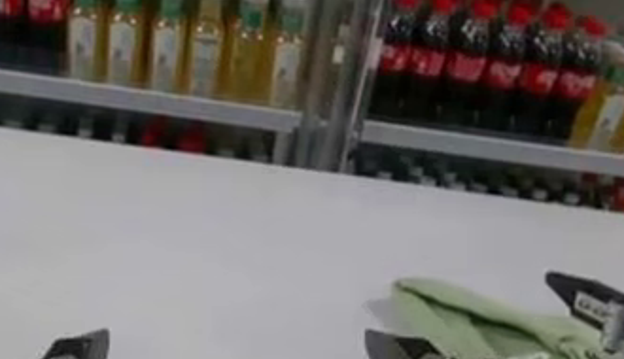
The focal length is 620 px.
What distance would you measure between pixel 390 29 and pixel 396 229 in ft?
2.114

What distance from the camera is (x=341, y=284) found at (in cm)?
49.0

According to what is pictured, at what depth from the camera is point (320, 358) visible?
40.3 centimetres

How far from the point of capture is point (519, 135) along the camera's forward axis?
127.6 cm

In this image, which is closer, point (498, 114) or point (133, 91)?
point (133, 91)

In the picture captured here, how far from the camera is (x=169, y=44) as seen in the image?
3.563ft

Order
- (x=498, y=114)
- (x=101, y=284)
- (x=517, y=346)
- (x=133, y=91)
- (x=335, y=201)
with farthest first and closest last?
(x=498, y=114) → (x=133, y=91) → (x=335, y=201) → (x=517, y=346) → (x=101, y=284)

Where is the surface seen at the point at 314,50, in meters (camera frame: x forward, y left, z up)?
(1.126, -0.001, 0.230)

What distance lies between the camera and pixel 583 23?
1267 mm

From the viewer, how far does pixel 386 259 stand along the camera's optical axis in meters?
0.544

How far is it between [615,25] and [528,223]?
1066 millimetres

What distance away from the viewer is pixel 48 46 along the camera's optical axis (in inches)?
41.48

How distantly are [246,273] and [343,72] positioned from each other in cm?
63.1

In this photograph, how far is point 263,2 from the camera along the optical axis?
1098 millimetres

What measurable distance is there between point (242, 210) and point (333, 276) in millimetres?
116

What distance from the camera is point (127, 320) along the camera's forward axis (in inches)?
15.19

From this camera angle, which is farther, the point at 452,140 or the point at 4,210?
the point at 452,140

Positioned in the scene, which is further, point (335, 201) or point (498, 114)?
point (498, 114)

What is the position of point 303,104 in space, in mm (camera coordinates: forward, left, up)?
(1153, 20, 136)

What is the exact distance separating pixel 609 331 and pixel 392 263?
21.9 centimetres

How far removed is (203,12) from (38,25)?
291mm

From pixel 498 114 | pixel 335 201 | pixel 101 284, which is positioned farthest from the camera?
pixel 498 114

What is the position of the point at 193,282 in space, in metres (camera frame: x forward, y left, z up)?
(0.443, 0.086, -0.075)
